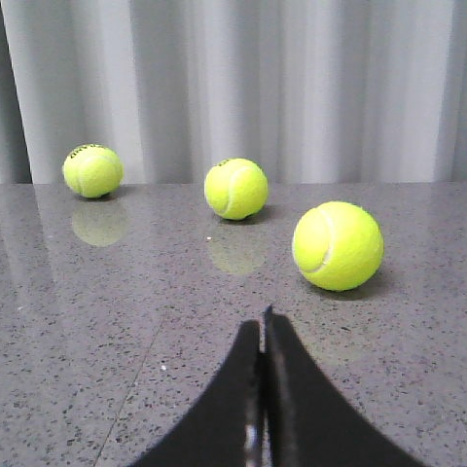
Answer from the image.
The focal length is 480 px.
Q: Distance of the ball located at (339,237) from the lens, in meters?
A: About 0.33m
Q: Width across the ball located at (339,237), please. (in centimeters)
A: About 7cm
